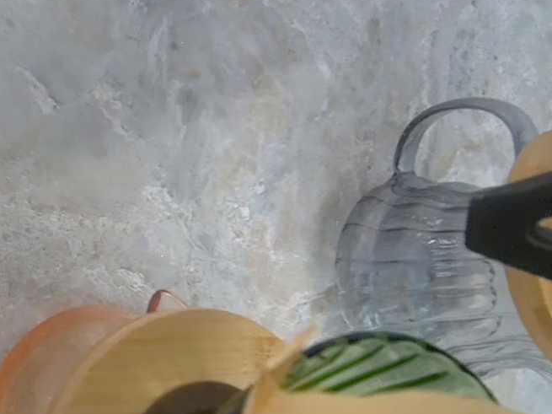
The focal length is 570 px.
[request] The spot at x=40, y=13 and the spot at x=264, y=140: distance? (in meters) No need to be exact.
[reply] roughly 0.14 meters
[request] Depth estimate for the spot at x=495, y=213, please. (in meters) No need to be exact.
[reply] roughly 0.18 meters
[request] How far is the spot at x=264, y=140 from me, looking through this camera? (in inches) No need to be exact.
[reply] roughly 13 inches
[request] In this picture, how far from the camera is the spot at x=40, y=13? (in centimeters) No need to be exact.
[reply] roughly 26 centimeters
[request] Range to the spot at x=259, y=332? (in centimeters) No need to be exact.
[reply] roughly 18 centimeters
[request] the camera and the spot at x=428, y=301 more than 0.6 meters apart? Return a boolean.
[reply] false
